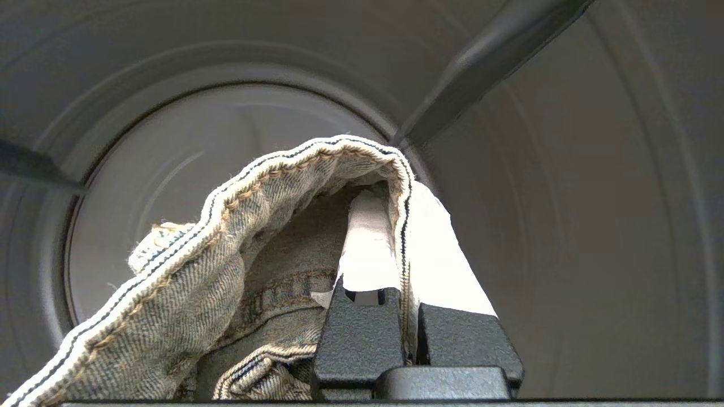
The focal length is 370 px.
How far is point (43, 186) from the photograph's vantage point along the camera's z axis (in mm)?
552

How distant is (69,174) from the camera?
0.588 meters

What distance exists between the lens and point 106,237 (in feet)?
2.048

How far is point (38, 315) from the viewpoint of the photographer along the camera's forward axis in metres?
0.555

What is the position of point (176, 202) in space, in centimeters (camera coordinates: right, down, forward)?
(-33.7, -0.3, 65.7)

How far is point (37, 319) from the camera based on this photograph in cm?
55.2

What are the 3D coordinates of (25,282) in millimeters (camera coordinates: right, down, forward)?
(-510, 119, 549)

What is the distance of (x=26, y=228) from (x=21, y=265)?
0.188 feet

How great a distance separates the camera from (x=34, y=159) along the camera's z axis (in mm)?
527

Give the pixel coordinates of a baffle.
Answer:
(486, 63)

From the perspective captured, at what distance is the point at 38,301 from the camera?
56.0cm

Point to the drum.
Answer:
(594, 198)

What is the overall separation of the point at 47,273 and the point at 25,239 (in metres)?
0.066

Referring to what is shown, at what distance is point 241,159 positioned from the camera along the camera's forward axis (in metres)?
0.651
